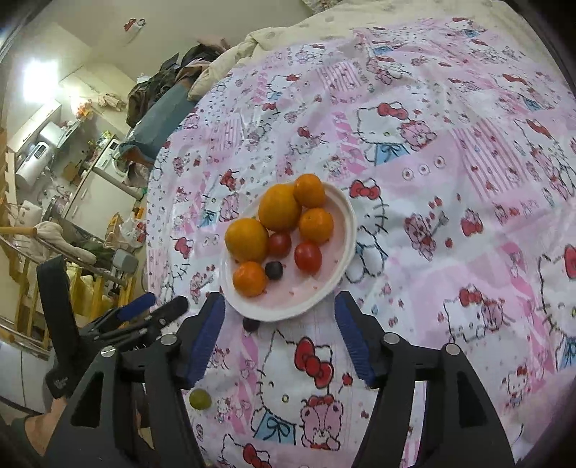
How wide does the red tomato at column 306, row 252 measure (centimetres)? 3.3 cm.
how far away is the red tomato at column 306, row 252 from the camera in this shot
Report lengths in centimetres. 24.7 cm.
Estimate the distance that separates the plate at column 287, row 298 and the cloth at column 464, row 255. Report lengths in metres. 0.208 m.
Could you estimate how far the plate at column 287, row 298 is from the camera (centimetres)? 25.7 cm.
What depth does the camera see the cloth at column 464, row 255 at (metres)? 0.168 m.
